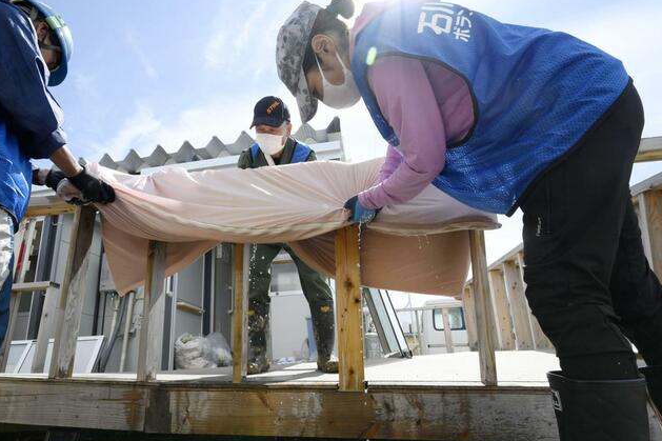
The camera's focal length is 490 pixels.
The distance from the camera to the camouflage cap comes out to 1.25 meters.
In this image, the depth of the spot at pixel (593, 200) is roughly 0.85 meters.
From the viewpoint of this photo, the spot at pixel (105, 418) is 1.46 meters away.
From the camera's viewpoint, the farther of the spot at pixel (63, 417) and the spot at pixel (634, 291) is the spot at pixel (63, 417).
